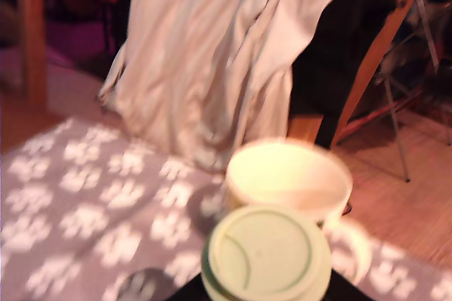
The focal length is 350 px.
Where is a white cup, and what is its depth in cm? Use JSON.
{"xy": [287, 173], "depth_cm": 26.6}
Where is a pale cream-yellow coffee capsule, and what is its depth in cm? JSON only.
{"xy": [268, 264], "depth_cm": 8.8}
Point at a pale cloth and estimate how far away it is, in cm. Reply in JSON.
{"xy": [210, 72], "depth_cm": 48.6}
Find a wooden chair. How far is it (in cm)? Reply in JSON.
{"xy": [374, 64], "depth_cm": 65.1}
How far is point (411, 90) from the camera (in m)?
1.978
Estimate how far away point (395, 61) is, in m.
1.729
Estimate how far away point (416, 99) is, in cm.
248.5
